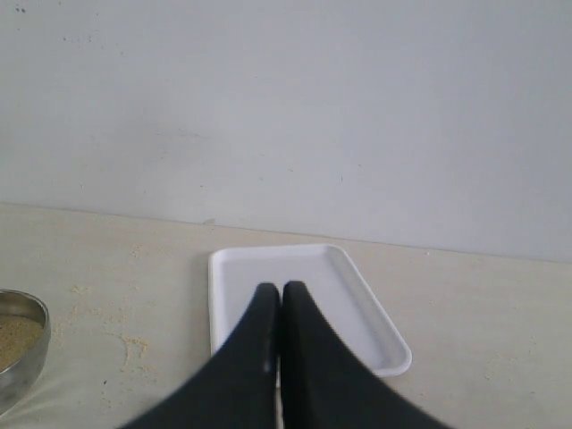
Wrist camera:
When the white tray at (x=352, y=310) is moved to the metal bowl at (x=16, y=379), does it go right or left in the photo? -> left
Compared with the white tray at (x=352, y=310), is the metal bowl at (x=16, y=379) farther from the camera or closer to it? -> closer
